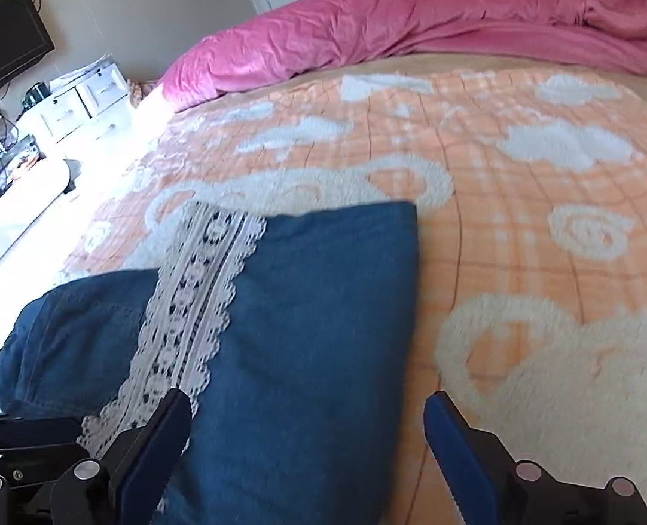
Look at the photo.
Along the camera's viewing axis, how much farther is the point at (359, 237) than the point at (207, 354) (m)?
0.038 m.
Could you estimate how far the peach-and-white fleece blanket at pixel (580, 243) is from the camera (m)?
0.198 m.
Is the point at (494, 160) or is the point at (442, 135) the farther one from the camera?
The point at (442, 135).
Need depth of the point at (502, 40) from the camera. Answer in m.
0.548 m.
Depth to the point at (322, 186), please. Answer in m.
0.344 m.
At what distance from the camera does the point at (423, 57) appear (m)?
0.652 m.
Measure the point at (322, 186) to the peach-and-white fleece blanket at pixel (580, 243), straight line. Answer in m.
0.230 m.
